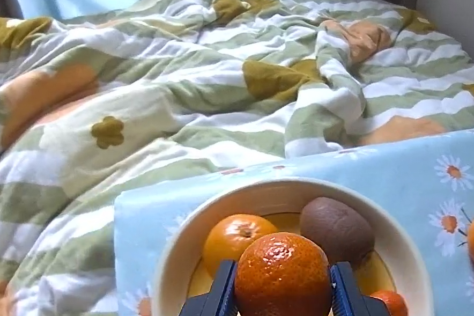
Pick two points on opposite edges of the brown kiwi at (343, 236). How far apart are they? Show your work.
True size ~ 6.0 cm
Opposite edges: (308, 203), (364, 256)
Apparent size = sqrt((364 - 308)**2 + (256 - 203)**2) = 77 px
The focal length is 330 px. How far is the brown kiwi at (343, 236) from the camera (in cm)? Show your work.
Depth = focal length * true size / apparent size = 330 * 6.0 / 77 = 25.7 cm
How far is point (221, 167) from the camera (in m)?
0.52
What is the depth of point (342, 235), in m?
0.24
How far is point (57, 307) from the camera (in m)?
0.36
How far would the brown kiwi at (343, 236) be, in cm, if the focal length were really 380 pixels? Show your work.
Depth = focal length * true size / apparent size = 380 * 6.0 / 77 = 29.6 cm
